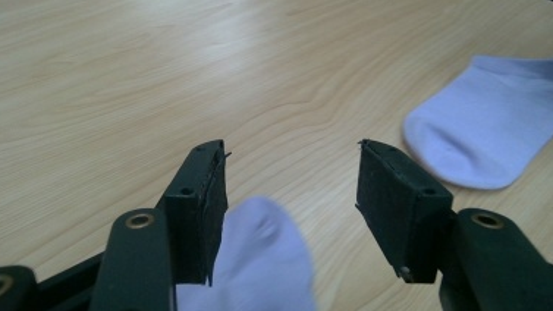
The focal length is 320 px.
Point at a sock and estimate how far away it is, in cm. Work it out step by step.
Pixel: (478, 129)
Edge pixels: (461, 75), (532, 157)
Size in pixels = sqrt((532 - 461)^2 + (157 - 75)^2) = 108 px
Actual size ≈ 8.7 cm
Distance = focal length * actual size / size in pixels = 320 * 8.7 / 108 = 25.8 cm
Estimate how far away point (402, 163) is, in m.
0.09
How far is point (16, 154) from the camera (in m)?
0.22
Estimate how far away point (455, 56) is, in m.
0.30
